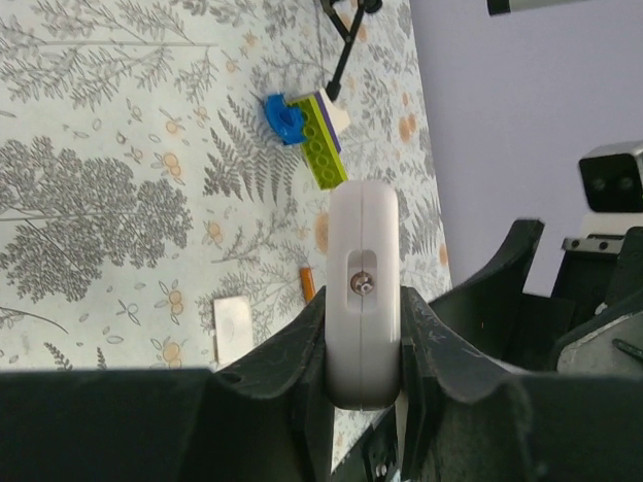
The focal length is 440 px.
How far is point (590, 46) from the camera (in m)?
0.675
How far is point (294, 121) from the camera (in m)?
0.409
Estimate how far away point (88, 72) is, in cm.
26.3
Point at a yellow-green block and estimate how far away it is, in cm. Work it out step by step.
Pixel: (319, 146)
Endpoints: (301, 148), (335, 137)
Size in pixels = sqrt((335 - 301)^2 + (148 - 137)^2) = 36 px
Actual size ≈ 3.7 cm
Distance from the camera = focal length * actual size / size in pixels = 440 * 3.7 / 36 = 45.2 cm
